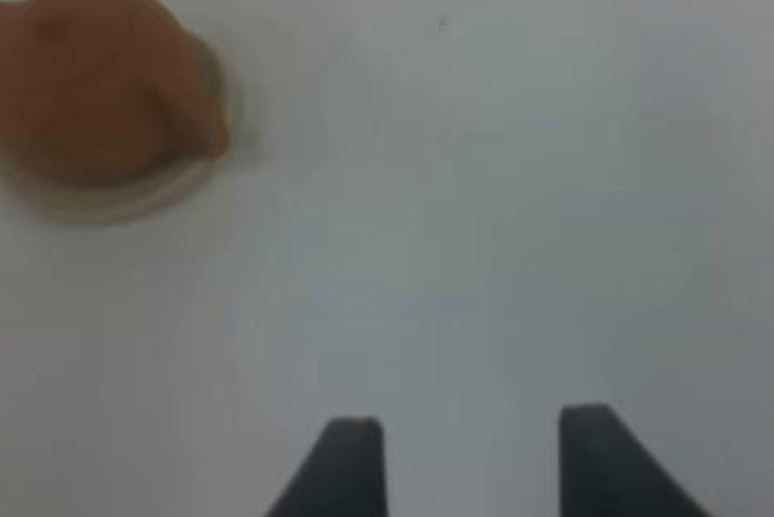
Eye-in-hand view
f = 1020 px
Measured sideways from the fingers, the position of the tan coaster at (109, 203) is 127 millimetres left.
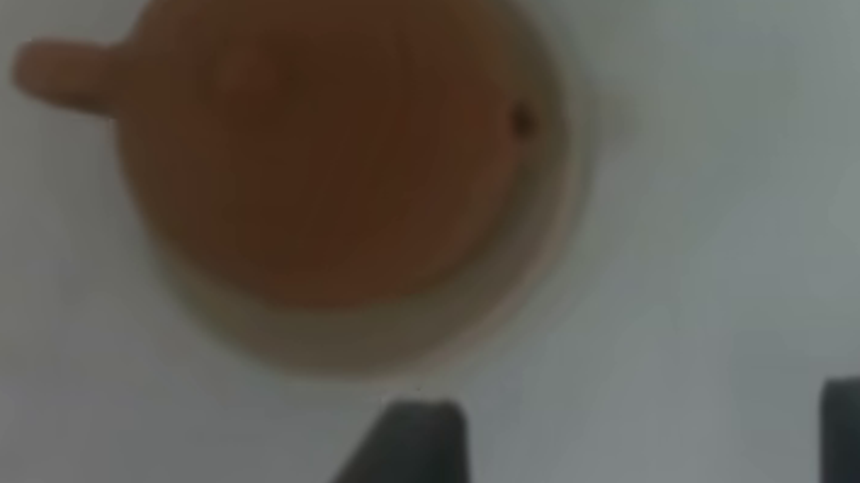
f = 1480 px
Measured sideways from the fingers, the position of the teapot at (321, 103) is 50 millimetres left.
